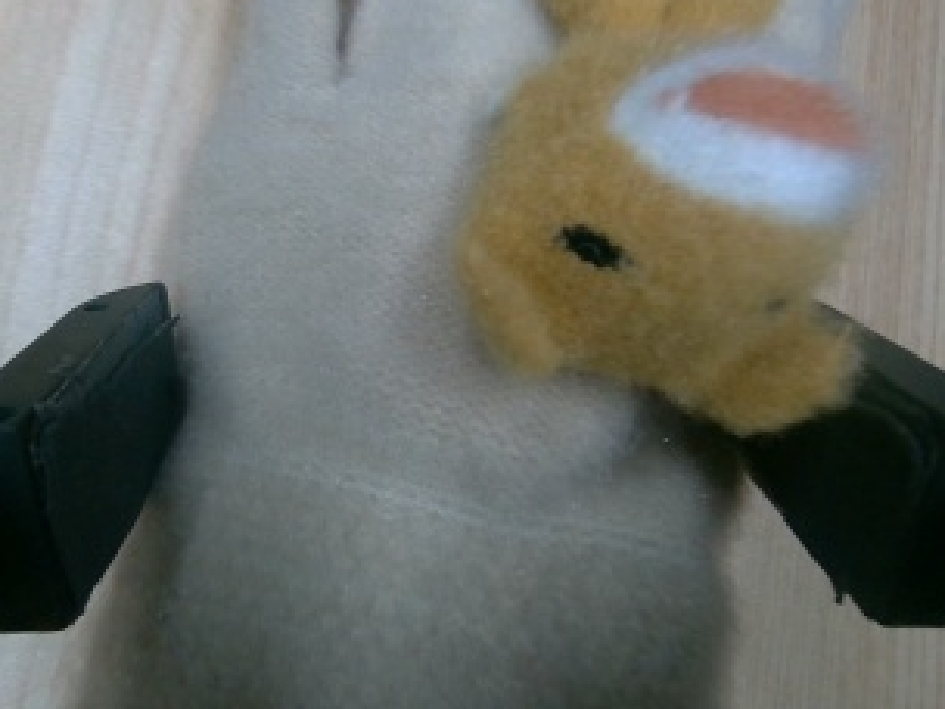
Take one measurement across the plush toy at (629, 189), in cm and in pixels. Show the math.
Physical size ≈ 3.1 cm
Edges: (484, 178), (853, 206)
Size in the image = √((853 − 484)² + (206 − 178)²) = 370 px
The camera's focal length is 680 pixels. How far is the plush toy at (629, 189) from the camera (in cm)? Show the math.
Distance from the camera = focal length × physical size / size in the image = 680 × 3.1 / 370 = 5.7 cm
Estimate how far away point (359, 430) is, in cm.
6.9
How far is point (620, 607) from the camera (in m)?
0.07
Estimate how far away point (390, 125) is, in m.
0.08
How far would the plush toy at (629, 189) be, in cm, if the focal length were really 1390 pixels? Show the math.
Distance from the camera = focal length × physical size / size in the image = 1390 × 3.1 / 370 = 11.6 cm
